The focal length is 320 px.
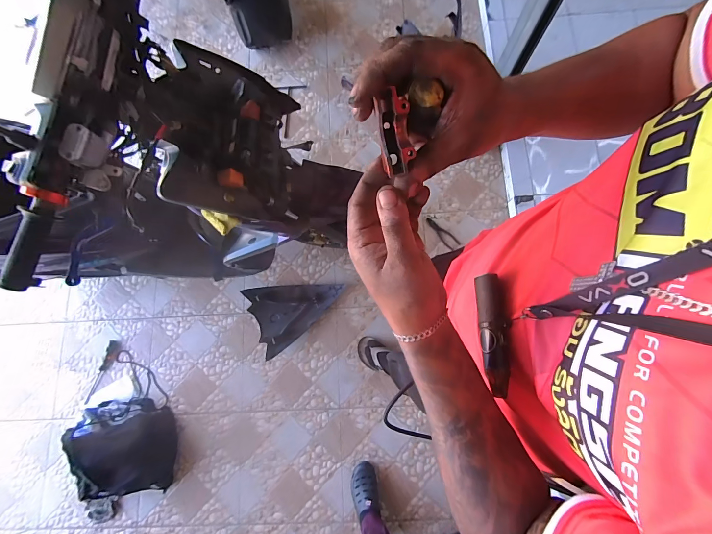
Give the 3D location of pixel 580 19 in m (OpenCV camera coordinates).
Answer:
(1.057, -1.165, 1.521)

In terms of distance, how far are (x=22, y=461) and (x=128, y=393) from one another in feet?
1.558

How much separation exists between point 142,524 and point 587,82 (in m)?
1.740

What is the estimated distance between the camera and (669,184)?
204 millimetres

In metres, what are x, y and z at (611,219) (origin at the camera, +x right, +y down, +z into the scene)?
(0.204, -0.038, 0.258)

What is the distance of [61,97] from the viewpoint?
41.9 cm

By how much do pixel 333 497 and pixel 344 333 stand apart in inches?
23.07

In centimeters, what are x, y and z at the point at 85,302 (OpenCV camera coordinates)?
(-118.7, 15.4, 141.3)

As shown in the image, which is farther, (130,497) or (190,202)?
(130,497)

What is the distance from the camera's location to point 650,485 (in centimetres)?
16.0

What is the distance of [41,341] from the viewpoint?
1.393 meters

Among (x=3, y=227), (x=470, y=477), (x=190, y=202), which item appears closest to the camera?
(x=470, y=477)

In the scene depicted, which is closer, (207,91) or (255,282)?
(207,91)

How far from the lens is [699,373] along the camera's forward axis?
0.502ft

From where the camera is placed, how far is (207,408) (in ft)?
4.201

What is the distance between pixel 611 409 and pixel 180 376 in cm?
146.6

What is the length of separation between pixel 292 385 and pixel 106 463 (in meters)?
0.654

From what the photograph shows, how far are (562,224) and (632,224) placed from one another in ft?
0.215

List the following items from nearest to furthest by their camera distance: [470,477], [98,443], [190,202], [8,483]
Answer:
[470,477]
[190,202]
[98,443]
[8,483]

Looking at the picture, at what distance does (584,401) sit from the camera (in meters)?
0.203

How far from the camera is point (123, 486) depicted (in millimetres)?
1109

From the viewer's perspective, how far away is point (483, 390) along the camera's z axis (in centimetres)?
28.9

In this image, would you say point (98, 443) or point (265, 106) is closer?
point (265, 106)
